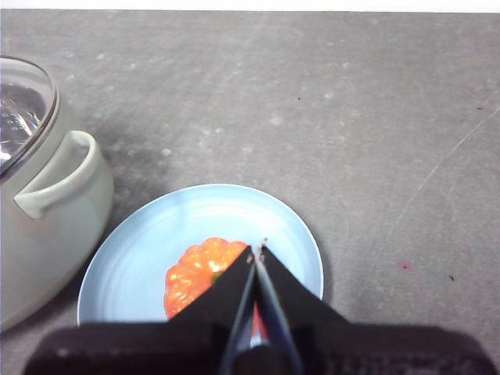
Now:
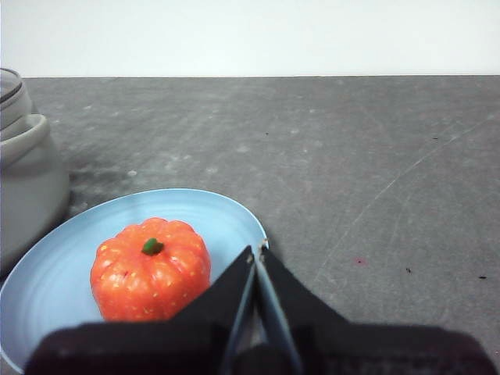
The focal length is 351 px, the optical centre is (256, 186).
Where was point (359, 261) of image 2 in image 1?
[404, 266]
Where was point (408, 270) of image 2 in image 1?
[451, 278]
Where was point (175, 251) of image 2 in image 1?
hidden
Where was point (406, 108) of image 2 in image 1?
[449, 63]
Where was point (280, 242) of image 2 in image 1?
[326, 243]
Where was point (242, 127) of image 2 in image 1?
[272, 89]
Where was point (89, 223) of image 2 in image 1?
[140, 223]
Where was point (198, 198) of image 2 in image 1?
[242, 194]
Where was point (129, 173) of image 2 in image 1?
[163, 151]
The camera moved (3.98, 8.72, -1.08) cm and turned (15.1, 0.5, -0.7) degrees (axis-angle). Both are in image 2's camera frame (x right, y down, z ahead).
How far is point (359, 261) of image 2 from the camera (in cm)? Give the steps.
Match in image 1: (404, 266)
Lens distortion: small
With the camera's turn undone = (404, 266) rotated by (-15.1, -0.5, 0.7) degrees = (414, 374)
Parallax in y = 374 - 261 = 113 px
Pixels from centre = 374 - 186 = 188 px
Depth = (focal length * move down - pixels from centre * move ahead) / parallax = (351 * 8.72 - 188 * (-1.08)) / 113 = (3060.72 - (-203.04)) / 113 = 3263.76 / 113 = 28.9 cm
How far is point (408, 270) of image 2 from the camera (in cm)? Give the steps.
Match in image 1: (451, 278)
Lens distortion: small
With the camera's turn undone = (451, 278) rotated by (-15.1, -0.5, 0.7) degrees = (467, 389)
Parallax in y = 389 - 270 = 119 px
Pixels from centre = 389 - 186 = 203 px
Depth = (focal length * move down - pixels from centre * move ahead) / parallax = (351 * 8.72 - 203 * (-1.08)) / 119 = (3060.72 - (-219.24)) / 119 = 3279.96 / 119 = 27.6 cm
